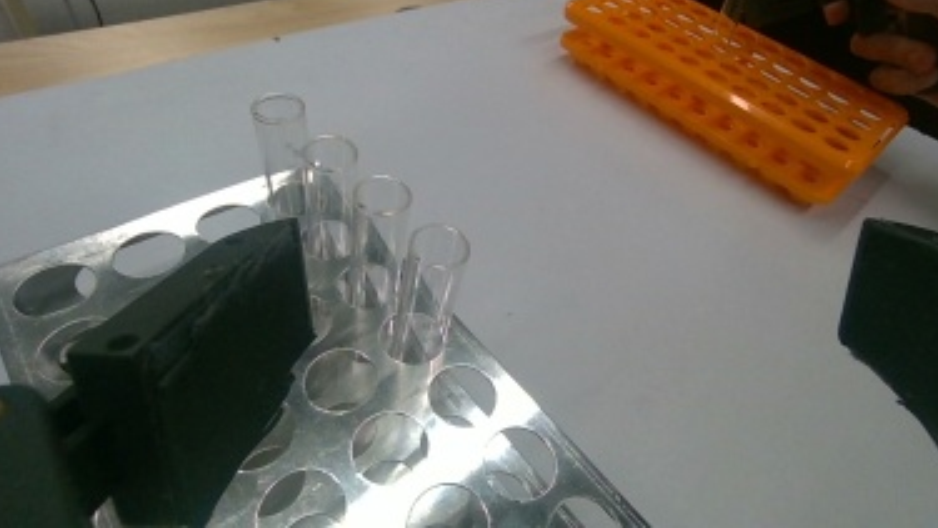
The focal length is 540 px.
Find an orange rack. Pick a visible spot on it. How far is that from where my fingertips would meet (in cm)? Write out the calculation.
Where the fingertips would meet: pixel (566, 258), depth ≈ 11.2 cm
Orange rack: pixel (804, 126), depth ≈ 35.2 cm
Forward = object depth − fingertip depth = 35.2 − 11.2 = 24.0 cm
Right of the fingertips ≈ 17.9 cm
Down from the fingertips ≈ -7.2 cm
Total distance = √(forward² + right² + down²) = √(24.0² + 17.9² + (-7.2)²) = 30.8 cm
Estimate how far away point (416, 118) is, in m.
0.36
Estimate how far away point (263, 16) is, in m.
0.45
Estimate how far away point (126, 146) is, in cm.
29.1
